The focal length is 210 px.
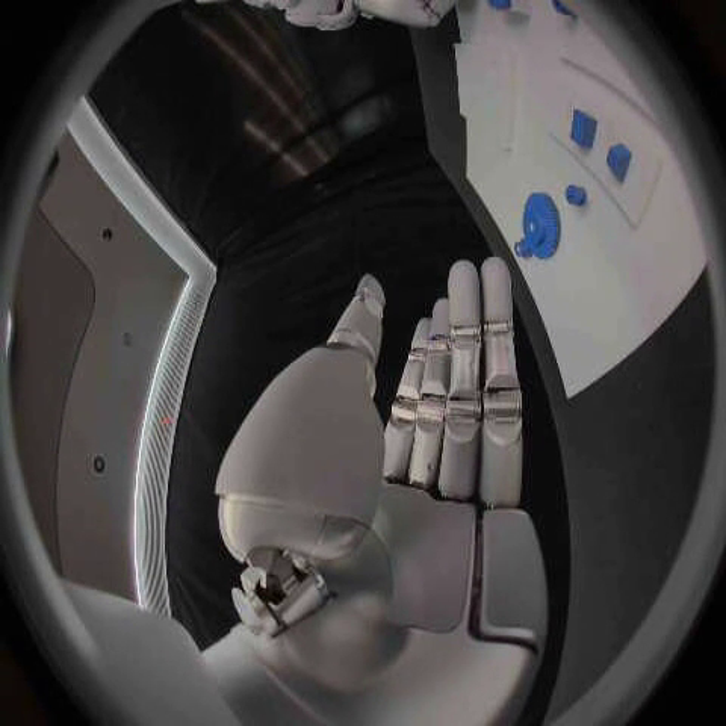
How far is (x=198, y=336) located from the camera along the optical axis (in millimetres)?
1253

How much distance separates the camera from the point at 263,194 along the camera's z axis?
1.11m

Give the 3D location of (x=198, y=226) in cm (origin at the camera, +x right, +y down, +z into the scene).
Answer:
(-131.2, -86.0, 116.5)

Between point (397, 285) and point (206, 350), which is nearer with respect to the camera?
point (397, 285)

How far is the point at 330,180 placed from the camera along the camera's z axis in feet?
3.60

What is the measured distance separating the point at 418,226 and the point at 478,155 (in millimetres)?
639

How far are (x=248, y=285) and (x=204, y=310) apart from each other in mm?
548

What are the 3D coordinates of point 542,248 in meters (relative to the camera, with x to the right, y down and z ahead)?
(0.185, -0.097, 0.160)

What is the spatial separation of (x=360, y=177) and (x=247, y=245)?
97.6 centimetres

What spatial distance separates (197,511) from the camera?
2.609 ft

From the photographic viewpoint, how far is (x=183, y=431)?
1011 mm

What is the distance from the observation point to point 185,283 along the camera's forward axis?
3.887 feet

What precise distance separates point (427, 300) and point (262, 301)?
874 mm

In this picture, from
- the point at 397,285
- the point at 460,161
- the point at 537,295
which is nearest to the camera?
the point at 537,295

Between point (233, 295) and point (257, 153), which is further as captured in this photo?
point (233, 295)

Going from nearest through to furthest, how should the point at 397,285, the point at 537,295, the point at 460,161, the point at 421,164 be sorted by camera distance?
the point at 537,295, the point at 460,161, the point at 397,285, the point at 421,164

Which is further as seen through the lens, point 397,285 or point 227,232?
point 227,232

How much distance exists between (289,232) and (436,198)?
899mm

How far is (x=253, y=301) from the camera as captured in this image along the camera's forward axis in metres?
1.09

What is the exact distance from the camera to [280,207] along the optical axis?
1.21 meters

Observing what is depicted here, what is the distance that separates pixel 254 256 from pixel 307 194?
0.50 meters

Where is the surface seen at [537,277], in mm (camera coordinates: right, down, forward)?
(206, -83, 192)

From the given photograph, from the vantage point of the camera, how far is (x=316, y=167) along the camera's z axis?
1019mm
